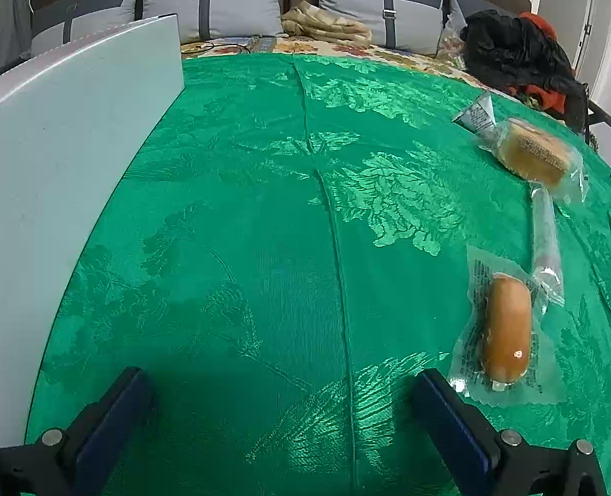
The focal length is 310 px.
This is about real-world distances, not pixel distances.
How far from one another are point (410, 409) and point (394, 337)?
0.108 feet

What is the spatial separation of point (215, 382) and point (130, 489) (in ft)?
0.18

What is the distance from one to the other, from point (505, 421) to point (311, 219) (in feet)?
0.47

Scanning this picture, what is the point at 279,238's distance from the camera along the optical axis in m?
0.16

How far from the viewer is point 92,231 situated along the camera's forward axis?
15.4 centimetres

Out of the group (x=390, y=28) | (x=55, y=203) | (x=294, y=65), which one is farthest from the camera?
(x=390, y=28)

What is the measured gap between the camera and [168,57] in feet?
0.82

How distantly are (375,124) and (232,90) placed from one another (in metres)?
0.16

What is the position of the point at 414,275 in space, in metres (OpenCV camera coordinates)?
(0.056, 0.013, 0.151)

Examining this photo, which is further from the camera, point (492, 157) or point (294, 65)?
point (294, 65)

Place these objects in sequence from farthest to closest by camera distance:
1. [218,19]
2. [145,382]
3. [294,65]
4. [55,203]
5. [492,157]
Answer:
[218,19]
[294,65]
[492,157]
[55,203]
[145,382]

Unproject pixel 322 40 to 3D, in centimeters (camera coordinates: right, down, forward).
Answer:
(7.8, -76.3, 95.1)

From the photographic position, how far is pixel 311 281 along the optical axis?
0.14 metres

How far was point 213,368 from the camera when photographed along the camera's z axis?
0.11m

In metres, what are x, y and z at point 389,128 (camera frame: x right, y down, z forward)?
(0.080, -0.113, 0.269)

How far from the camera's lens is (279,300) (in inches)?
5.28

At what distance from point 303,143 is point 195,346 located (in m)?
0.17

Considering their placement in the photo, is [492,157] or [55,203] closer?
[55,203]

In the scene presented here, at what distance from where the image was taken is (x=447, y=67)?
951mm

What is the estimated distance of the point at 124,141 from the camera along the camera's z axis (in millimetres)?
190

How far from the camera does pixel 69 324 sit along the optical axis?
113 millimetres

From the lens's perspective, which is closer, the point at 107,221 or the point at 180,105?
the point at 107,221

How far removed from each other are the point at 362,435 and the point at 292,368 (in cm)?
3.8
